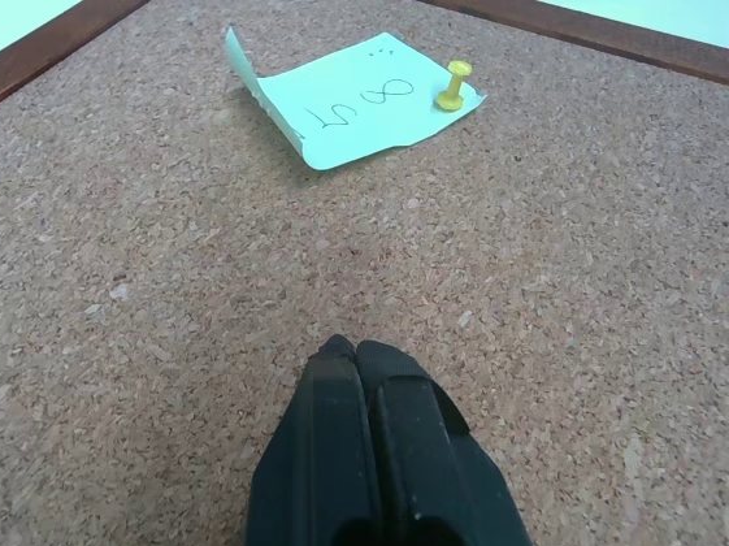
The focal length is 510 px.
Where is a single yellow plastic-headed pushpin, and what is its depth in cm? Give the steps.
Pixel: (456, 87)
Endpoints: (445, 111), (463, 61)
Size in pixels = sqrt((463 - 445)^2 + (111 - 61)^2) = 53 px
Actual size: about 1.4 cm
Distance from the camera = focal length * actual size / size in pixels = 510 * 1.4 / 53 = 13.5 cm
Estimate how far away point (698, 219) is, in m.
0.131
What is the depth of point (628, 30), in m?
0.178
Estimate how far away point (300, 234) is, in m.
0.124
